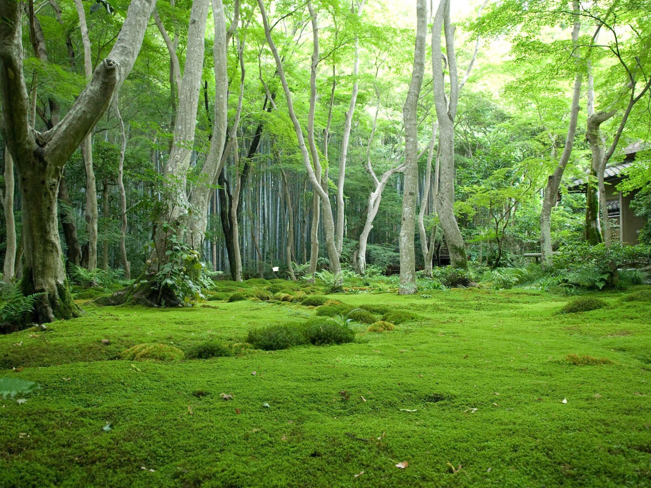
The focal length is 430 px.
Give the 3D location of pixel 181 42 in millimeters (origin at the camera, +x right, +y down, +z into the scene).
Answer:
(-3638, -5066, 10591)

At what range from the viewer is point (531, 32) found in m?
8.60

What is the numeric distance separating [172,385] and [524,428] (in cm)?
174

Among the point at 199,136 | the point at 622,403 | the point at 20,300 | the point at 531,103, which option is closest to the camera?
the point at 622,403

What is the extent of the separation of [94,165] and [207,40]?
463cm

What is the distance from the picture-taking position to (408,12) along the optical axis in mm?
15139

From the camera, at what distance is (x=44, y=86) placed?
737cm

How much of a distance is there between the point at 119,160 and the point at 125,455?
10.8 metres

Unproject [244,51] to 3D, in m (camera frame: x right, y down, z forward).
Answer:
(-2.35, -5.56, 12.17)

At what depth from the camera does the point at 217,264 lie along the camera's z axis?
1762 centimetres

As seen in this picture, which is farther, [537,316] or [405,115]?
[405,115]

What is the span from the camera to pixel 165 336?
3353 millimetres

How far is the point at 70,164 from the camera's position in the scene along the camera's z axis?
1127 centimetres

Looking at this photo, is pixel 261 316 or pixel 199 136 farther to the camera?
pixel 199 136

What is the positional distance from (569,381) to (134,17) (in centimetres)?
445

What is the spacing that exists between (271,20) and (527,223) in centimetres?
1192

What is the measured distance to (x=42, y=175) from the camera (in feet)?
11.0

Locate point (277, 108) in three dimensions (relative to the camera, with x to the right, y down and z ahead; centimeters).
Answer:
(-134, -375, 1173)

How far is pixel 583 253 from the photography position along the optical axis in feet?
27.6

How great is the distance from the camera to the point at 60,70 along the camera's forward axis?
273 inches

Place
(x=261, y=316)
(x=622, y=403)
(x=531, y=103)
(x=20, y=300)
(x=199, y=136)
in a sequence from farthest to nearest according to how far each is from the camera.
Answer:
(x=531, y=103) → (x=199, y=136) → (x=261, y=316) → (x=20, y=300) → (x=622, y=403)

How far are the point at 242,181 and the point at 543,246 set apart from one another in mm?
8720

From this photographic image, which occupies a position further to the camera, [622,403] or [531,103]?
[531,103]
